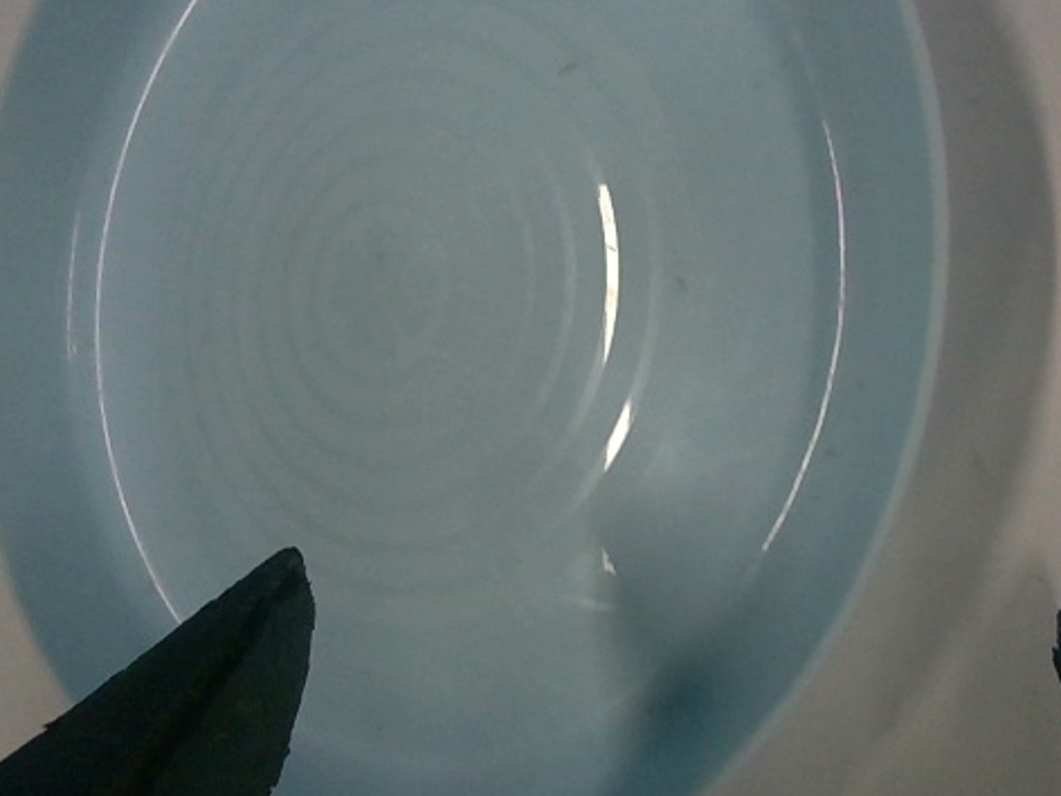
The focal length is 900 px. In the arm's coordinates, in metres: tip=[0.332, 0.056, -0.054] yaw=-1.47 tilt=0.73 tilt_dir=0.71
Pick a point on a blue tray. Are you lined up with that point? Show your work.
Blue tray: pixel (464, 342)
Where the gripper would land if it went straight down: (743, 563)
Gap right in the picture: about -0.048 m
Gap up in the picture: about 0.031 m
Picture right, in the arm's axes = (cos(yaw), sin(yaw)) = (cos(-1.47), sin(-1.47)) = (0.101, -0.995)
Picture up, in the arm's axes = (-sin(yaw), cos(yaw)) = (0.995, 0.101)
Move = gap right * picture right + gap up * picture up = -0.048 * (0.101, -0.995) + 0.031 * (0.995, 0.101) = (0.026, 0.051) m
New position = tip + move = (0.332, 0.056) + (0.026, 0.051) = (0.358, 0.107) m
Length of the move = sqrt(0.026^2 + 0.051^2) = 0.057 m
Lined up (within 0.02 m)? 0.057 >= 0.02, so no
